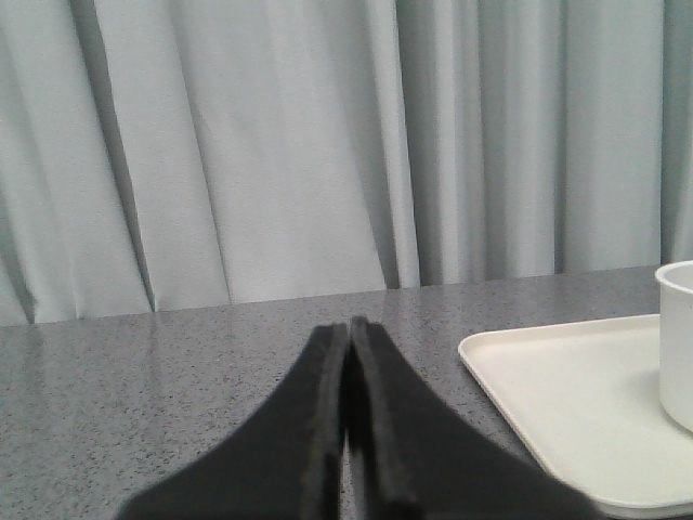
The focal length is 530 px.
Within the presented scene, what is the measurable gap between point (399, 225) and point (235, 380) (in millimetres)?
296

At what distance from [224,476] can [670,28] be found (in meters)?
0.777

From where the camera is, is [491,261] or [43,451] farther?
[491,261]

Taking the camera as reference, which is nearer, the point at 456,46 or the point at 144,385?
the point at 144,385

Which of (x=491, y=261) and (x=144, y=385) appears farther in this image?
(x=491, y=261)

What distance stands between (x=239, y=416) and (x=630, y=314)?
0.373 metres

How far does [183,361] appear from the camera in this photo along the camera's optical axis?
483mm

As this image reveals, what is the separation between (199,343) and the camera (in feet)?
1.705

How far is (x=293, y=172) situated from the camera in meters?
0.619

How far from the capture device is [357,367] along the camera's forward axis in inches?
4.00

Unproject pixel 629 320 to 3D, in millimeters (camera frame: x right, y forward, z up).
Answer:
(243, 461, -72)

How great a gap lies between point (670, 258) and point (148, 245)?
2.131 ft

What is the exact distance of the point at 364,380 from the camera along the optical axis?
3.68 inches

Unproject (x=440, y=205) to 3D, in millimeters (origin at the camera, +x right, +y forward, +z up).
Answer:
(116, 664, 38)

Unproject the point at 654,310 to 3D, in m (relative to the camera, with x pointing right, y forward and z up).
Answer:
(0.294, 0.512, -0.071)

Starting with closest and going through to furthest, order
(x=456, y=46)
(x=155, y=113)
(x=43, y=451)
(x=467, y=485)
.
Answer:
(x=467, y=485) < (x=43, y=451) < (x=155, y=113) < (x=456, y=46)

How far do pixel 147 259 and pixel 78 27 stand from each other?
0.863 feet

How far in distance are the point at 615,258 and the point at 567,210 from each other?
0.275ft

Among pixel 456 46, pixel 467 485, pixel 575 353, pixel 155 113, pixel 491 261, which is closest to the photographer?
pixel 467 485

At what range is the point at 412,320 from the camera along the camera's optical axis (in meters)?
0.540

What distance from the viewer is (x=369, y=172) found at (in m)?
0.648

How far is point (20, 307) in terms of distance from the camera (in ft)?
2.037

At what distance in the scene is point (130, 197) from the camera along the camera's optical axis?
612mm
